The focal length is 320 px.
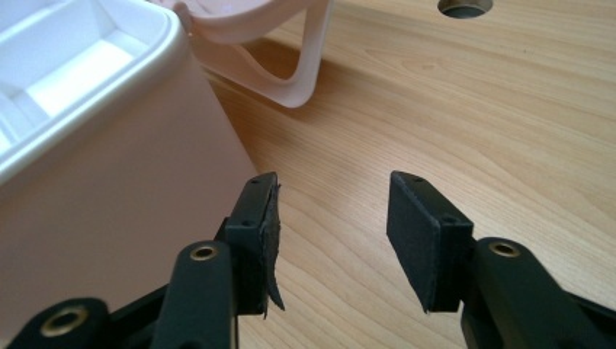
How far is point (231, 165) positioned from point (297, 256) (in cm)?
7.2

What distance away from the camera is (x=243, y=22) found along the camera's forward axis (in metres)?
0.16

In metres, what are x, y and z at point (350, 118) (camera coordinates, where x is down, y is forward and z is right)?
(-0.046, 0.259, 0.036)

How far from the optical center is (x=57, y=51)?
0.18 m

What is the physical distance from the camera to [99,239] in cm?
14.3

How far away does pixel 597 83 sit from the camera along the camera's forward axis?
0.23m

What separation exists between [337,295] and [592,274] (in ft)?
0.44

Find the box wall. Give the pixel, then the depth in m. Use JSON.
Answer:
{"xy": [109, 202], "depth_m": 0.138}

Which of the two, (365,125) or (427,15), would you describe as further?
(427,15)

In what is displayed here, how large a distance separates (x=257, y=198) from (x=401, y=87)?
217 millimetres

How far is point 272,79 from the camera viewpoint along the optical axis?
233mm

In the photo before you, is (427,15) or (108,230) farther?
(427,15)

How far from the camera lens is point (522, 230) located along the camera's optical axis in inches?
7.24

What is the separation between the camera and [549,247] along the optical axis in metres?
0.18

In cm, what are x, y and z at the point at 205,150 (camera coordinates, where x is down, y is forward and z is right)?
(-1.3, 16.7, -5.4)

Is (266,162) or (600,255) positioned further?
(266,162)

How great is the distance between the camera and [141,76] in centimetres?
12.2

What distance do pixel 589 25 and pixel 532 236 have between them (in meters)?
0.21
